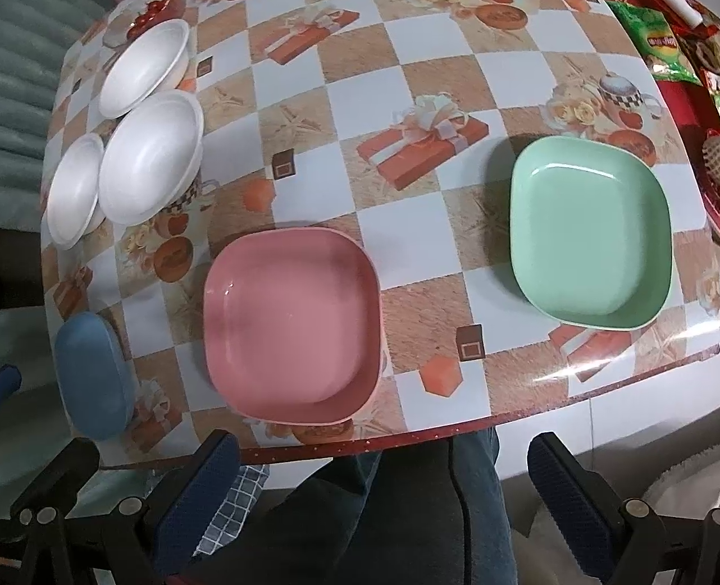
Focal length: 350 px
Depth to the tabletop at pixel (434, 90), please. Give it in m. Approx. 0.261 m
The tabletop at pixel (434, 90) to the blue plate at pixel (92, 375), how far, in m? Approx. 0.464 m
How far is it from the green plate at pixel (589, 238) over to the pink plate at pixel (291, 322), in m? Approx. 0.260 m
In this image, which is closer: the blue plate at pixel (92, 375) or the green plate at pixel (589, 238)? The green plate
